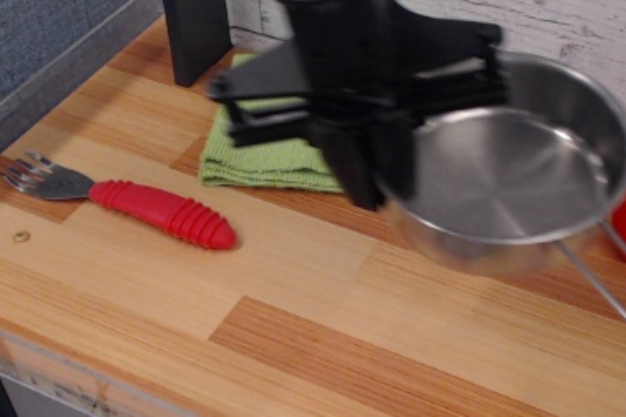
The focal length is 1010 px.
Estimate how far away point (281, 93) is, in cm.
34.6
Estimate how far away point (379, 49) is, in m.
0.329
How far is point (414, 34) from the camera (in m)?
0.348
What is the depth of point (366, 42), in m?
0.327
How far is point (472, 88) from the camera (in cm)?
35.3
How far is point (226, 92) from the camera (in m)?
0.351
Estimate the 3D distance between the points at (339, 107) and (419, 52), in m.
0.037
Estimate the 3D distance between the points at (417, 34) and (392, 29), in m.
0.010
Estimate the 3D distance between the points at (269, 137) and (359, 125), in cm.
3.3
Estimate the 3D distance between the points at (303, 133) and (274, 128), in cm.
1.0
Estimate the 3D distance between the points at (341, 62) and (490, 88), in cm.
5.5
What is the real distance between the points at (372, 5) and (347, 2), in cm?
0.8
